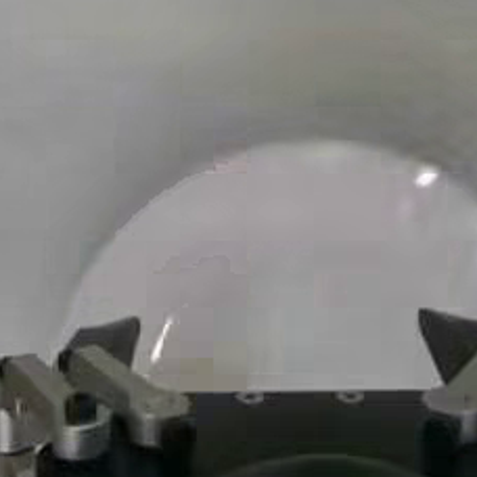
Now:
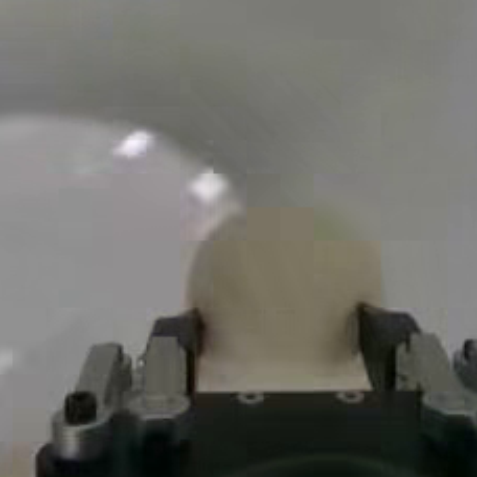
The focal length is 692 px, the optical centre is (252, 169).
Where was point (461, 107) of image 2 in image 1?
out of view
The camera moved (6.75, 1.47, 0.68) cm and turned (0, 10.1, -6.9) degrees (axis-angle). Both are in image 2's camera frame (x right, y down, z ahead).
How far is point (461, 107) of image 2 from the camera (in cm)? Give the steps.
Match in image 1: out of view, so can't triangulate
Depth by eye ≈ 52.2 cm
